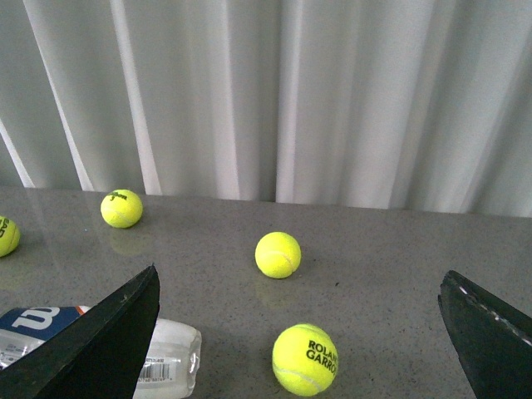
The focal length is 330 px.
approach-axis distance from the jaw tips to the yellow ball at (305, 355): 12.7cm
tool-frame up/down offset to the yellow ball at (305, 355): 21.7cm down
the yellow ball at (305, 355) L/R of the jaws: right
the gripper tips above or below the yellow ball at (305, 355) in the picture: above
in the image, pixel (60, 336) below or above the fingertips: below
